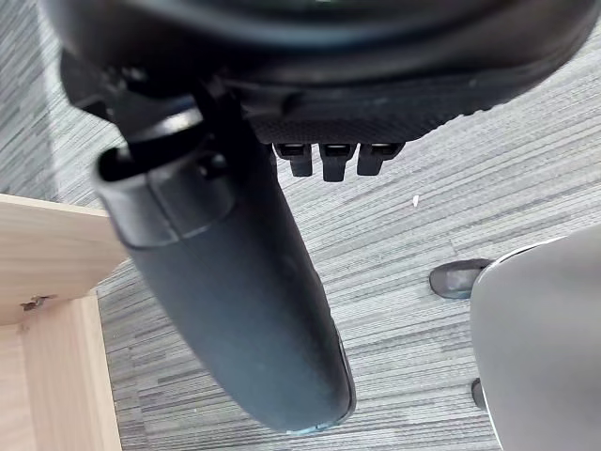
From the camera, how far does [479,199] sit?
0.53 m

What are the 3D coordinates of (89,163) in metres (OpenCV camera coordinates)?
(-0.788, -0.232, 1.031)

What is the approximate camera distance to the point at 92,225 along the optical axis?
618 millimetres

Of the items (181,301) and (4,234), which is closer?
(181,301)

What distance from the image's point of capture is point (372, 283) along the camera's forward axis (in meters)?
0.60

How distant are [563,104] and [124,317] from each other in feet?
3.95

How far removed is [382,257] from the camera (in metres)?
0.60

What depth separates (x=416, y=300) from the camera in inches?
22.23

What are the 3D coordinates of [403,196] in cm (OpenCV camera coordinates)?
(20.1, -6.3, 58.8)

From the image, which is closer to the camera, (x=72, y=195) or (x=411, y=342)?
(x=411, y=342)

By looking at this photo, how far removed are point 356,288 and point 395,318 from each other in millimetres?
97

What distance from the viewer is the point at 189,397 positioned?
2.520ft

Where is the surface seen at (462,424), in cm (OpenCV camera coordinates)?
(28.7, 36.3, 51.7)

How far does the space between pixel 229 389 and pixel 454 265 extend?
1.825 feet

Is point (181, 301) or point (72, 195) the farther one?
point (72, 195)

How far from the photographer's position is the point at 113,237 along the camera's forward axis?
27.33 inches

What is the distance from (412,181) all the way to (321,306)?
56.8 cm

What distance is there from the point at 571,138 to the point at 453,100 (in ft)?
2.03

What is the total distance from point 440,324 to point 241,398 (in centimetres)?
56.9

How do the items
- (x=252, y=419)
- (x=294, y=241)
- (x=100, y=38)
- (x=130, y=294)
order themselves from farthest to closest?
1. (x=130, y=294)
2. (x=252, y=419)
3. (x=294, y=241)
4. (x=100, y=38)

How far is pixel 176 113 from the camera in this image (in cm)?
4.4

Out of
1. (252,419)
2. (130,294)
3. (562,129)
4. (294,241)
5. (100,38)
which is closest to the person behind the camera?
(100,38)

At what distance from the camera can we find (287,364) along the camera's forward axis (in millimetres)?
63
